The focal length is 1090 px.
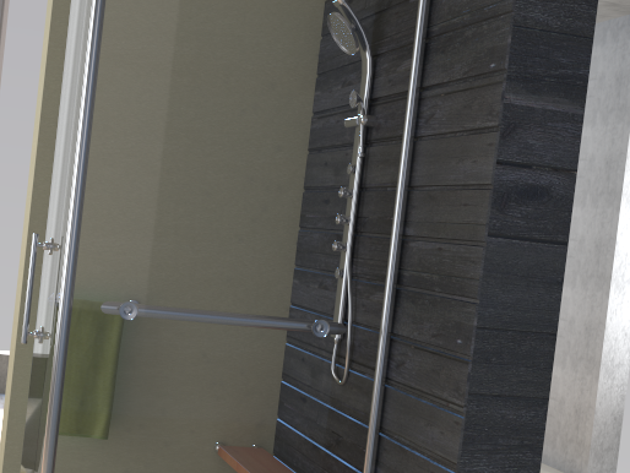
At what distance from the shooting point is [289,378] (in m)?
2.72

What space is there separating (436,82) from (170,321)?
881mm

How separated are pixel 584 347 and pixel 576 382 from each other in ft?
0.73

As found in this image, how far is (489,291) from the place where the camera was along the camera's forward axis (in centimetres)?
242

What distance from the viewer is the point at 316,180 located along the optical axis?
107 inches

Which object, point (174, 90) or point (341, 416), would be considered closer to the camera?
point (174, 90)

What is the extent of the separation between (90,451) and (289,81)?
3.36 feet

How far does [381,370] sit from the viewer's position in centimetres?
280

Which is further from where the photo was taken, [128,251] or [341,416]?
[341,416]

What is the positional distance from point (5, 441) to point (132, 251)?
1089 mm

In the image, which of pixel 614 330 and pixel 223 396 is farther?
pixel 614 330

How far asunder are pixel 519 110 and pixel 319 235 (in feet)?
1.94

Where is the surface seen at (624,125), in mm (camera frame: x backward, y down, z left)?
(-6588, -646, -1798)

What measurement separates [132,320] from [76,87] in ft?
1.98

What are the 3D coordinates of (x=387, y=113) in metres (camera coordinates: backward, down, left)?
(-2.78, -0.31, -0.18)

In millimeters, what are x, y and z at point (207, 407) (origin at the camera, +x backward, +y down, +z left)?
(-2649, 420, 263)

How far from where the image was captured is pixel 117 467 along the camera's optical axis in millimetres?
2580

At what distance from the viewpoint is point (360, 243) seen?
109 inches

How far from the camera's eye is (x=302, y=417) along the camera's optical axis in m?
2.73

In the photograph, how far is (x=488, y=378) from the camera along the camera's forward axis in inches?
95.7

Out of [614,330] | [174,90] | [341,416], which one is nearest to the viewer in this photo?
[174,90]

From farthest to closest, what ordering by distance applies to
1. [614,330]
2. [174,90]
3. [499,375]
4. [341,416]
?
[614,330]
[341,416]
[174,90]
[499,375]

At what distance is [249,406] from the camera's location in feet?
8.81
